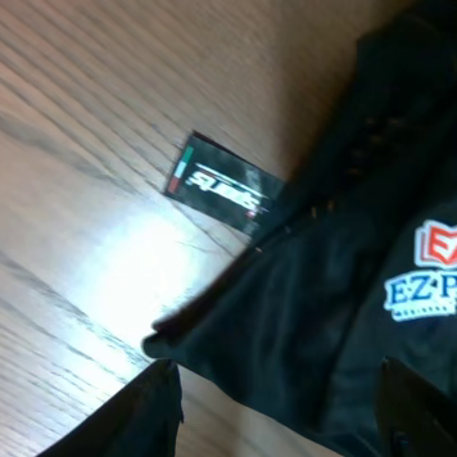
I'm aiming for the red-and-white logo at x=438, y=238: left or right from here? right
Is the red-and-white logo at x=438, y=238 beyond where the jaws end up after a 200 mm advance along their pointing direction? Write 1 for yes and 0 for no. 0
